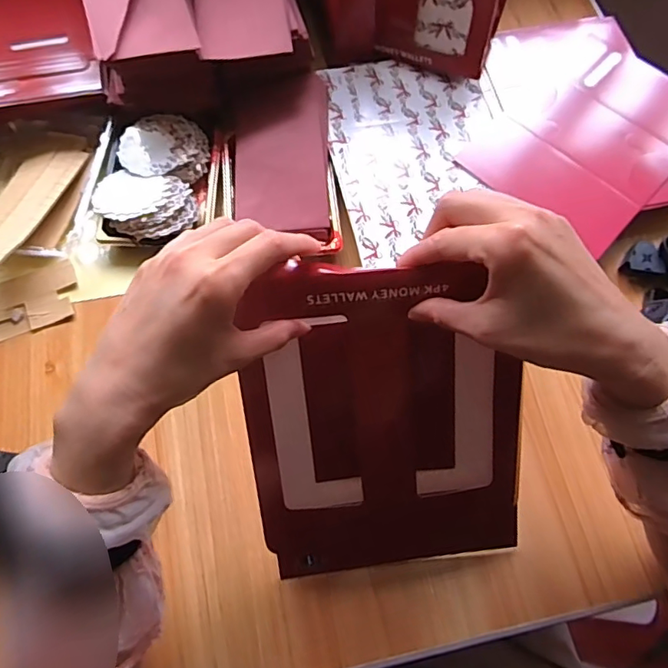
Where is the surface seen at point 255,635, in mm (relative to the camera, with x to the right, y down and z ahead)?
(-61, 233, 400)

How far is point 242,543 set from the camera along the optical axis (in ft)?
1.40

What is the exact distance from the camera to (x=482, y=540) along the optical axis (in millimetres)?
420

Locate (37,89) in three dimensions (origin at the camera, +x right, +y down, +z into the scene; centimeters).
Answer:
(-30.6, -25.2, 53.3)

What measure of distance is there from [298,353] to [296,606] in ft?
0.67

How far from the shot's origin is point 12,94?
526 millimetres

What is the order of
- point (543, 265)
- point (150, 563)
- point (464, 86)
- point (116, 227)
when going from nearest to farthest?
1. point (543, 265)
2. point (150, 563)
3. point (116, 227)
4. point (464, 86)

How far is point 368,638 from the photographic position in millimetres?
399

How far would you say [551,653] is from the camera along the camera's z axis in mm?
568

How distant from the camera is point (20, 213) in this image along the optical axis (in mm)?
508

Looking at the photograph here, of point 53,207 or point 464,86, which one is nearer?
point 53,207

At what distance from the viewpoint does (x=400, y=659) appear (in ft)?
1.29

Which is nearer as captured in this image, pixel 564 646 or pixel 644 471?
pixel 644 471

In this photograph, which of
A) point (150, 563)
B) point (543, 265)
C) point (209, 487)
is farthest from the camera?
point (209, 487)

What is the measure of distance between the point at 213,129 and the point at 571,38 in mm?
425

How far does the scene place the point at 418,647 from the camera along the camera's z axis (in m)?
0.40

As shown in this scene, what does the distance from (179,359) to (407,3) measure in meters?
0.48

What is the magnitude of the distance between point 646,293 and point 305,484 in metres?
0.38

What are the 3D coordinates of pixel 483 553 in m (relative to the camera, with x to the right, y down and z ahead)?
(0.123, 0.180, 0.425)

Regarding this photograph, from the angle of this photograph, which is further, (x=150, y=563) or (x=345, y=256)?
(x=345, y=256)

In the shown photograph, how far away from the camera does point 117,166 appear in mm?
530

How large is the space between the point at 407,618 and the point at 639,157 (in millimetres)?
506

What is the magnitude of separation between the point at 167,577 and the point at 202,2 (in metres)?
0.56
